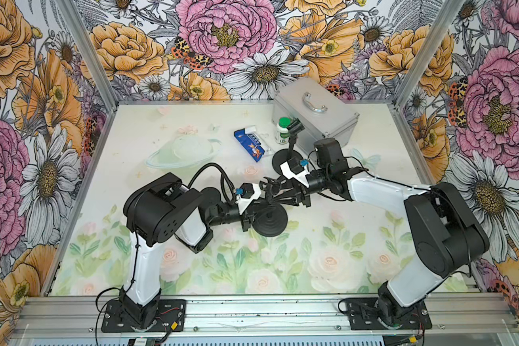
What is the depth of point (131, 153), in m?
1.077
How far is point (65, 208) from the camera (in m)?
0.958
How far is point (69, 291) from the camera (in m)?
0.794
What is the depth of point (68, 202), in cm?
97.0
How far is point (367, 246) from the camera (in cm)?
86.8
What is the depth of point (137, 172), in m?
1.027
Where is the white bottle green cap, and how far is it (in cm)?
(281, 136), 107.2 cm
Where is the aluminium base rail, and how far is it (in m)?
(307, 316), 0.768 m
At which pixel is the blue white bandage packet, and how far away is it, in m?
(248, 136), 1.079 m
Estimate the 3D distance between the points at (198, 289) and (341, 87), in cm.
89.8
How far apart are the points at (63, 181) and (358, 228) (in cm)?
92.1
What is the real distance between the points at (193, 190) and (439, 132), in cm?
89.4
